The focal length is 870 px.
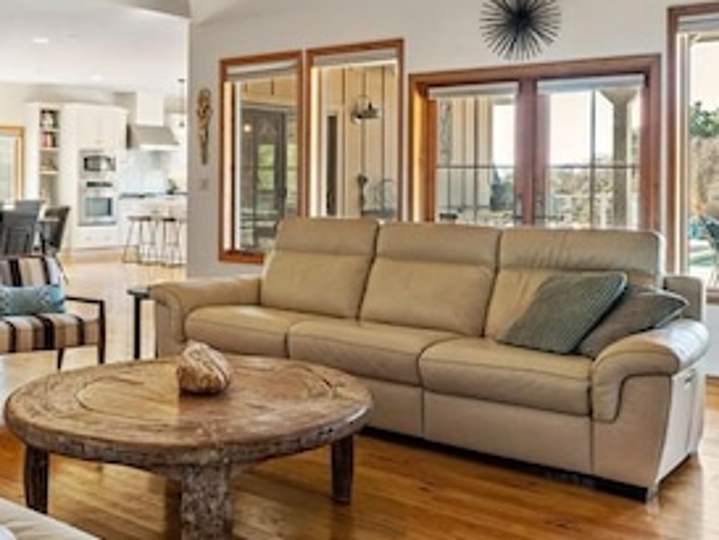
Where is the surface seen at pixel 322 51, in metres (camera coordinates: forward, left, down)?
(7.13, 0.32, -1.84)

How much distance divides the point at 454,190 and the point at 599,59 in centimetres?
150

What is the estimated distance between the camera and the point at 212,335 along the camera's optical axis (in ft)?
14.8

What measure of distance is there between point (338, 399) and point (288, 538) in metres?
0.48

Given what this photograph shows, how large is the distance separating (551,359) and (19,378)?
3206 millimetres

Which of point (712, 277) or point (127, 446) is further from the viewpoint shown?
point (712, 277)

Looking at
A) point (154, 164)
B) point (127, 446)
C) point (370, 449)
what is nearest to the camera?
point (127, 446)

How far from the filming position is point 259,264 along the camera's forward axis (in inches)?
301

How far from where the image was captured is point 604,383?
11.1ft

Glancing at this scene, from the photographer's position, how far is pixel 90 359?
568 centimetres

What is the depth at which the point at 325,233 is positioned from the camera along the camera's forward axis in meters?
5.00

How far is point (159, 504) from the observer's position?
323 centimetres

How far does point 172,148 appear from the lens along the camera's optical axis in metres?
14.1

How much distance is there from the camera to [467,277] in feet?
14.4

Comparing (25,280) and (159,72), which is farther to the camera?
(159,72)

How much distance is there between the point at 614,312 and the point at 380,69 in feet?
12.6

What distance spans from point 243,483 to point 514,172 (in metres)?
3.73

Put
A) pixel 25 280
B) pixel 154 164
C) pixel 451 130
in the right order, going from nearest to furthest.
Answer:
pixel 25 280 < pixel 451 130 < pixel 154 164

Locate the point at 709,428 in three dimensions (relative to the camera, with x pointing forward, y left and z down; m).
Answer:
(4.40, -1.69, 0.75)

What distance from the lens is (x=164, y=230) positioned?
1334cm

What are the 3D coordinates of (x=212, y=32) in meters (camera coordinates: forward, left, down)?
(7.74, 1.36, -2.18)

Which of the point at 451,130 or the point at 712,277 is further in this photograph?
the point at 451,130

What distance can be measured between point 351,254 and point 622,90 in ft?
7.74
